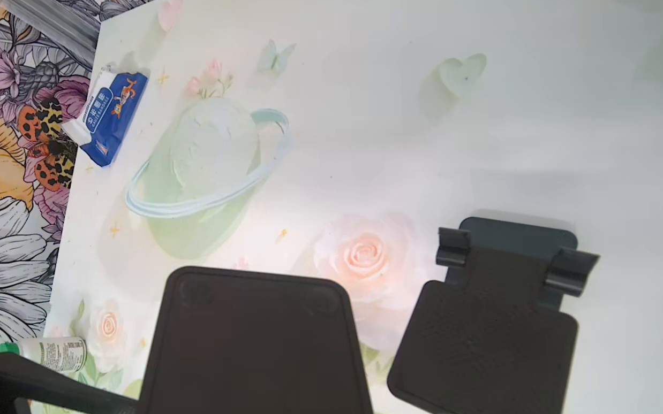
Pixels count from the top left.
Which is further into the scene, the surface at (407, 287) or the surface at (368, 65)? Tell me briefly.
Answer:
I think the surface at (368, 65).
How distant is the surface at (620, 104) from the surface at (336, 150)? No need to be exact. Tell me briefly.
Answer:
8 in or so.
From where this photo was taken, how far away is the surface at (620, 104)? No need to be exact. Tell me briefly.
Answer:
Somewhere near 12 in.
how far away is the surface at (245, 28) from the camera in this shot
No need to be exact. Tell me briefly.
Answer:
It's roughly 18 in from the lens.
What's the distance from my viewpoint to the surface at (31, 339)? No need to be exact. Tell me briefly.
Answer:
Depth: 16 in.
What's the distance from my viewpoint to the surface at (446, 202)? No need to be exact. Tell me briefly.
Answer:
Somewhere near 13 in.
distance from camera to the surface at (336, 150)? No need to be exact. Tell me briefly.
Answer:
About 15 in from the camera.
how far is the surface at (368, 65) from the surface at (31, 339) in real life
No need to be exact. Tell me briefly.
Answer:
It's about 20 in.
